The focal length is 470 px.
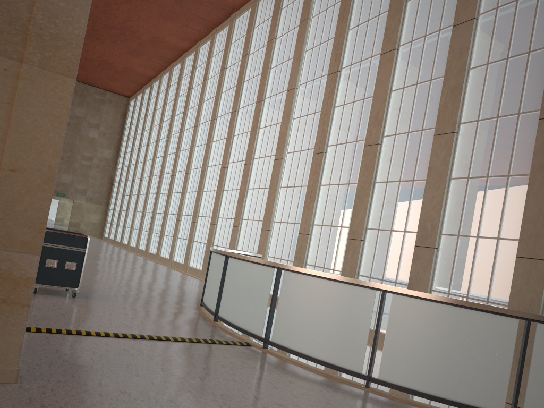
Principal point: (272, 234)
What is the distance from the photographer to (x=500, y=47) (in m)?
13.3

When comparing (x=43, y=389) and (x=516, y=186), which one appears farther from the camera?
(x=516, y=186)

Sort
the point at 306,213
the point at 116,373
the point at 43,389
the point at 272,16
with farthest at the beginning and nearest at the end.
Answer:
the point at 272,16 > the point at 306,213 > the point at 116,373 > the point at 43,389

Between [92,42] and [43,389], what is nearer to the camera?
[43,389]

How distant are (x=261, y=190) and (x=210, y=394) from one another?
18568 mm

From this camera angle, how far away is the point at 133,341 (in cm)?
818

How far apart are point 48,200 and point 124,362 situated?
2.74m

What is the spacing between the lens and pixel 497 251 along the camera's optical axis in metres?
12.3

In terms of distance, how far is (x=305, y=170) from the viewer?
2092cm

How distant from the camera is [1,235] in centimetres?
515

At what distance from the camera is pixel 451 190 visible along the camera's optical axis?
13.9 m

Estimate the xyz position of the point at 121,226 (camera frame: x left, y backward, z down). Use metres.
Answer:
(16.04, -50.08, -0.88)

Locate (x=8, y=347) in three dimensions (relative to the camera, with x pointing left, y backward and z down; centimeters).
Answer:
(294, -525, 126)

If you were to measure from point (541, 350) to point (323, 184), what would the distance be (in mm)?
13232

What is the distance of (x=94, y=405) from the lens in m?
5.08

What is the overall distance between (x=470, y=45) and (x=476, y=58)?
18.4 inches

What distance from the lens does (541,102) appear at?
39.3 feet

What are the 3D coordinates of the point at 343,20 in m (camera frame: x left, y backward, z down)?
(-3.08, -20.12, -9.15)

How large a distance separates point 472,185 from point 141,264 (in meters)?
17.9

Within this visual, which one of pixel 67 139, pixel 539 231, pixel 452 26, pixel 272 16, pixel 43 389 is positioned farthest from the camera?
pixel 67 139

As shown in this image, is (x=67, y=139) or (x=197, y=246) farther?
(x=67, y=139)

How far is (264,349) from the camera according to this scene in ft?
30.9

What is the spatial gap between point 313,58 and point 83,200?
42.0 m
